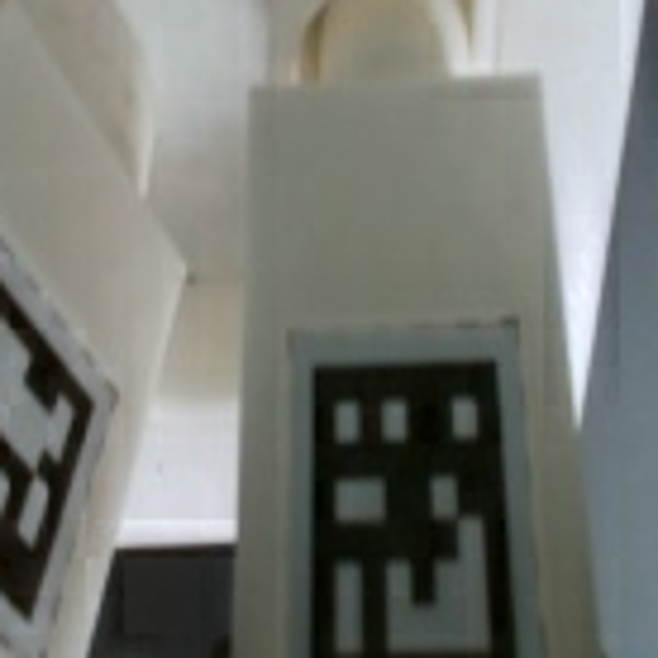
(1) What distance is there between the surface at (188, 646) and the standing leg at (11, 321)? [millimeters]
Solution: About 135 mm
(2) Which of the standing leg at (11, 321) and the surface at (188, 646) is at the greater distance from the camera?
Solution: The surface at (188, 646)
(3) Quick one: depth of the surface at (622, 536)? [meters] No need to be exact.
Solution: About 0.20 m
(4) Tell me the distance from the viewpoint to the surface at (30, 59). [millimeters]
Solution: About 112 mm
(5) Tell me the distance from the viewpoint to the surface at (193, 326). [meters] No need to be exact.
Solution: About 0.15 m
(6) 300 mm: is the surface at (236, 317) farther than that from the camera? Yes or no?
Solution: No
